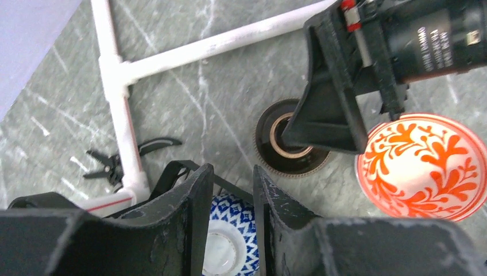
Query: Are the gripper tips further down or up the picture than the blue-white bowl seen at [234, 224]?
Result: Up.
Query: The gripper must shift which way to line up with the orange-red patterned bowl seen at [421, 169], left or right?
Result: Right.
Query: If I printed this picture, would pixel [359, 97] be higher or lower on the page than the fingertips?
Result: Higher.
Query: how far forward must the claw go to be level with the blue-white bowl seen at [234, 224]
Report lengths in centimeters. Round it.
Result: Roughly 2 cm.
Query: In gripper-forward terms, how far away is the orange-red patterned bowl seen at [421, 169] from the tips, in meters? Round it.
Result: Roughly 0.08 m.
